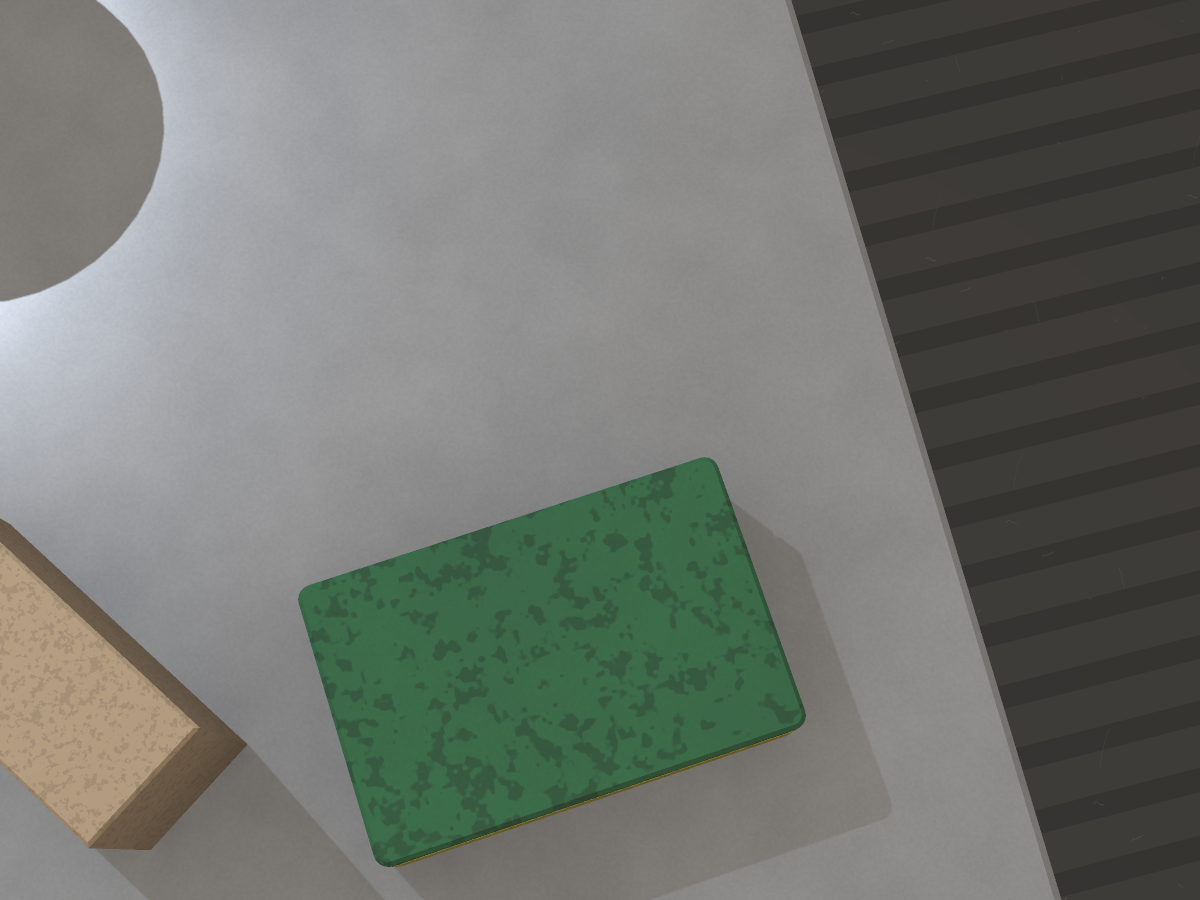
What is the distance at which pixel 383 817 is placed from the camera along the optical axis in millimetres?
381

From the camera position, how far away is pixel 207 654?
0.413 metres

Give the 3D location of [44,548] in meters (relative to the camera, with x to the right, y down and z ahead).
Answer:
(-0.130, 0.023, 0.418)

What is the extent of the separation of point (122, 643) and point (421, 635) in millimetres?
64

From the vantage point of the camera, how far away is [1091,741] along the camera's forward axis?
124.3 centimetres

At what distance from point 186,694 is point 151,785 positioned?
40 millimetres

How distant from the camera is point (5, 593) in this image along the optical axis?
36.3 centimetres

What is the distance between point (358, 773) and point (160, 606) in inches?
2.70

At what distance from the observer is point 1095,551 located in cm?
127.3

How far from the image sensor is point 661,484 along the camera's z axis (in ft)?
1.303

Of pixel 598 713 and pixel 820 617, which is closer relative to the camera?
pixel 598 713

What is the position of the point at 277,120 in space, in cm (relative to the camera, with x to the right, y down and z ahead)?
(-8.0, -8.2, 44.3)

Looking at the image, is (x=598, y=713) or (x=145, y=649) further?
(x=145, y=649)

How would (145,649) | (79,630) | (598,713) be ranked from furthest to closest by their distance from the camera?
(145,649) → (598,713) → (79,630)

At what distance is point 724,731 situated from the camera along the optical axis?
385mm

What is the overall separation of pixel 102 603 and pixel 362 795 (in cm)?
8.3

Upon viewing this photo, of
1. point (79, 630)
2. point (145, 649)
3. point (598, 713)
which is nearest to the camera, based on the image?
point (79, 630)

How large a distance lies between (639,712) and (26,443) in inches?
6.31

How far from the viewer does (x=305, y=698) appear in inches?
16.18

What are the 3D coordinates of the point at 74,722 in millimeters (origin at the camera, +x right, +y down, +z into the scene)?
(-105, 54, 357)

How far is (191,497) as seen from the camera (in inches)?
16.59

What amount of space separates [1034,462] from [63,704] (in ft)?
3.348

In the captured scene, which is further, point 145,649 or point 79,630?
point 145,649
